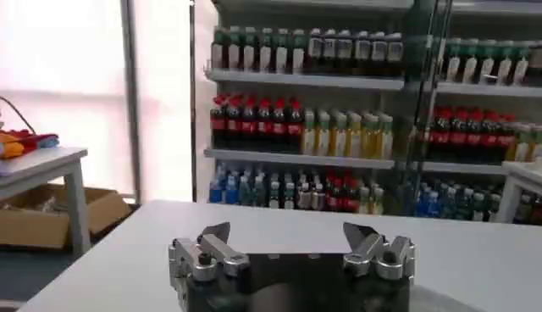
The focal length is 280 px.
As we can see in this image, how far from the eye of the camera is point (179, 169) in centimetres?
202.9

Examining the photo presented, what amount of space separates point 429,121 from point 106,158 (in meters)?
2.071

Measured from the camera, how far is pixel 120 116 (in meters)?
1.954

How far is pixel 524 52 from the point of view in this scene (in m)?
1.227

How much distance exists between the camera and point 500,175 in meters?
1.485

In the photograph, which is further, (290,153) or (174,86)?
(174,86)

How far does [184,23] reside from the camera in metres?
1.778

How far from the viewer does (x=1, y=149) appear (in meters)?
0.785

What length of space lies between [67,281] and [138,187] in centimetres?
186.1

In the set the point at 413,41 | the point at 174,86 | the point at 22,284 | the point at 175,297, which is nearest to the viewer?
the point at 175,297

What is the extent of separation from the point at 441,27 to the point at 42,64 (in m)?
2.354

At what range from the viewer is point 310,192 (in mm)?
1346

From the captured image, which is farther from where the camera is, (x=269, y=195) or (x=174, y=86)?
(x=174, y=86)

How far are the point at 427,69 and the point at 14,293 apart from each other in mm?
2121

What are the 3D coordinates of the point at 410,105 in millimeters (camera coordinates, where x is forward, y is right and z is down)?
(1192, 593, -231)

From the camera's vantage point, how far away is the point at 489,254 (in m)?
0.455

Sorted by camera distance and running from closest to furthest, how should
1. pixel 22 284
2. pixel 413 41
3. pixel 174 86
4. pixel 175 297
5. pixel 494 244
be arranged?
1. pixel 175 297
2. pixel 494 244
3. pixel 413 41
4. pixel 22 284
5. pixel 174 86

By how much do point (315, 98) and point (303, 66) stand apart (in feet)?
1.132

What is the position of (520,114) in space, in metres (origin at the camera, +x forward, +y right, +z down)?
(1.588, 1.424, -0.255)

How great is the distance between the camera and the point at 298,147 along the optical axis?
134.2 cm

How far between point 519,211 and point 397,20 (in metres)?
1.099

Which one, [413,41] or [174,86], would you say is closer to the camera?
[413,41]

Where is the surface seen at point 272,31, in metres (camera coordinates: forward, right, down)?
(1.249, 0.002, -0.572)
